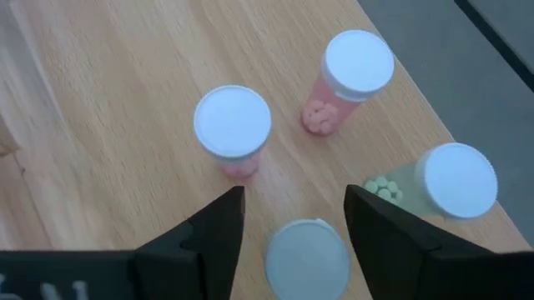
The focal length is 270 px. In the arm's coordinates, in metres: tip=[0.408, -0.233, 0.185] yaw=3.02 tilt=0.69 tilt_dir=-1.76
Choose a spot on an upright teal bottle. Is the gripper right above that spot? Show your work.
Upright teal bottle: at (306, 254)
Spot straight below the gripper: (286, 208)
Offset right in the image ~ 0.000 m
Offset up in the image ~ -0.021 m
Image right, in the arm's axes = (cos(yaw), sin(yaw)) = (cos(3.02), sin(3.02)) = (-0.993, 0.121)
Image up, in the arm's axes = (-sin(yaw), cos(yaw)) = (-0.121, -0.993)
Move = offset right * image right + offset up * image up = 0.000 * (-0.993, 0.121) + (-0.021) * (-0.121, -0.993) = (0.003, 0.021) m
Goal = tip + move = (0.408, -0.233) + (0.003, 0.021) = (0.411, -0.212) m
Distance to move = sqrt(0.003**2 + 0.021**2) = 0.021 m
Lined up (within 0.02 m)? 0.021 >= 0.02, so no
